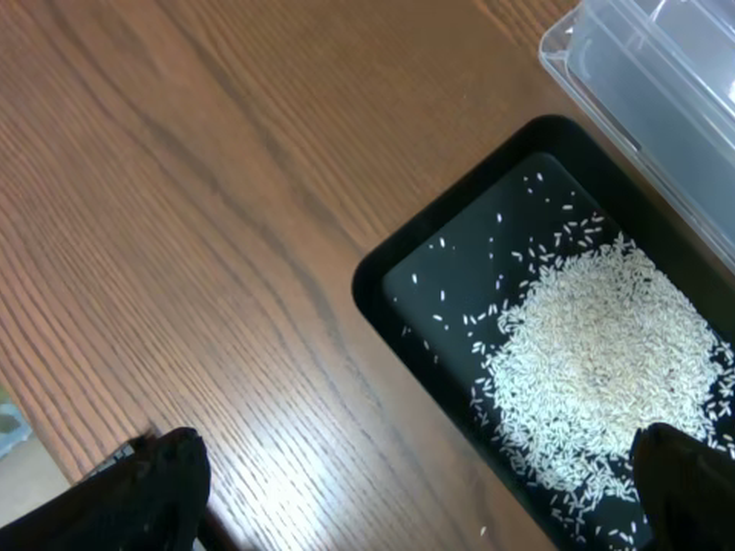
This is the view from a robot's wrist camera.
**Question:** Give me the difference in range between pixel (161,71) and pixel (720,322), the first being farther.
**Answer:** 8.3 cm

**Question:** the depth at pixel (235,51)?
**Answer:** 39.3 cm

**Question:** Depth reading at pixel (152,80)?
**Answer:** 39.8 cm

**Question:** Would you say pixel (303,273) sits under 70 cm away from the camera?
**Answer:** yes

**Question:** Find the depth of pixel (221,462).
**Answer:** 34.8 cm

